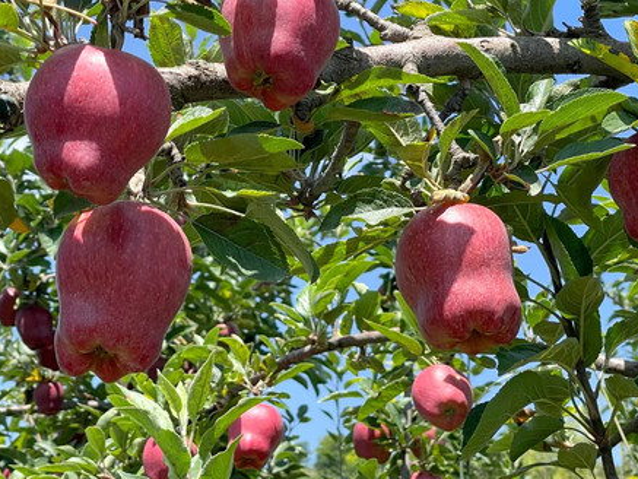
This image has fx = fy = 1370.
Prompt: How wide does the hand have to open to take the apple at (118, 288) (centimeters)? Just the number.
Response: 6

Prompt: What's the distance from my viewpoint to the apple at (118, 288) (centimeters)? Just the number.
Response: 68

